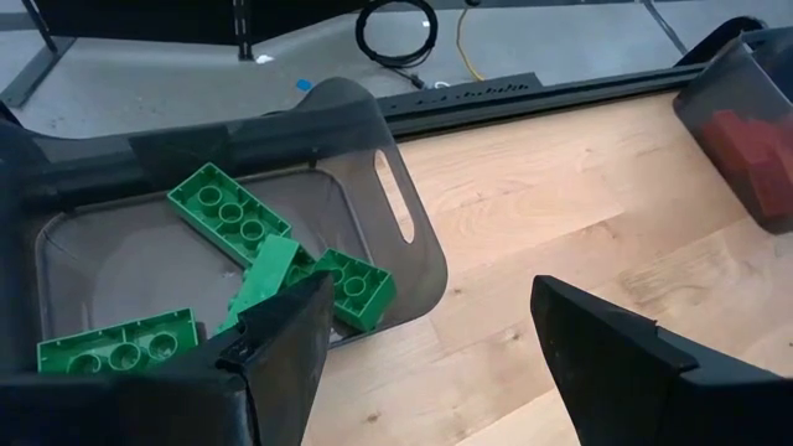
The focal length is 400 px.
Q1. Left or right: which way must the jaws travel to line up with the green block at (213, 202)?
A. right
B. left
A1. B. left

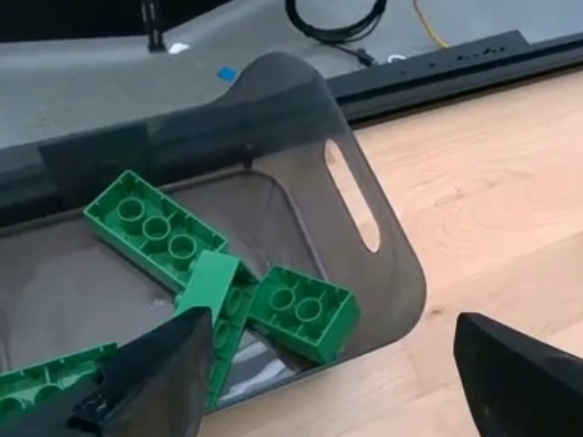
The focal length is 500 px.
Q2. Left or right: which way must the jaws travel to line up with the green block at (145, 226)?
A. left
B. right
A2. A. left

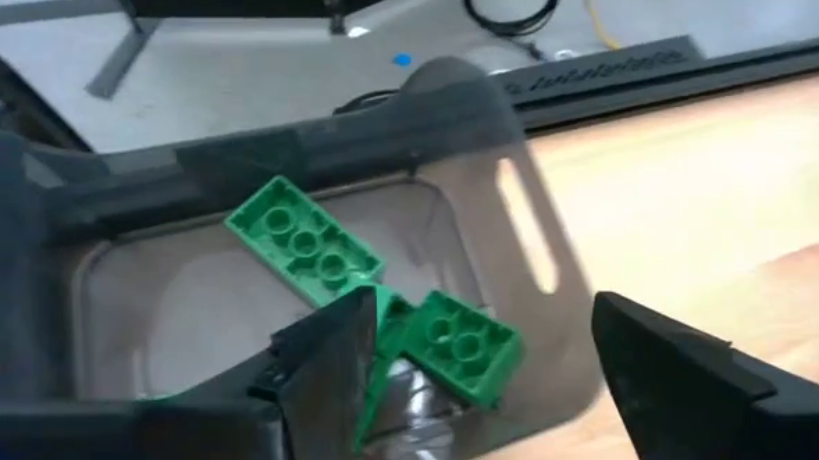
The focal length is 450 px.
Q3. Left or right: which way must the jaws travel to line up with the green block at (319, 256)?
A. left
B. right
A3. A. left

